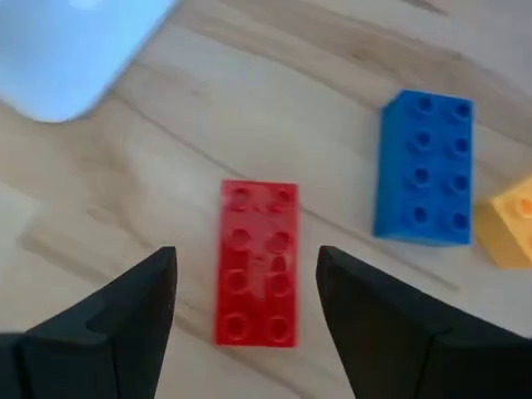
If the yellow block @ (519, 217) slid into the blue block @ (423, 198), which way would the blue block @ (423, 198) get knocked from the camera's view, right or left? left
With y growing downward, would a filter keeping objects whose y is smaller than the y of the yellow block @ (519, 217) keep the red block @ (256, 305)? no
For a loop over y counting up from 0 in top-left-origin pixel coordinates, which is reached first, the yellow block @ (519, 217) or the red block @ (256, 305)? the yellow block
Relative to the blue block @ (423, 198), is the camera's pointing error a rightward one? no
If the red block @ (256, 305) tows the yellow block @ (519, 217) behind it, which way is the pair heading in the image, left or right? left
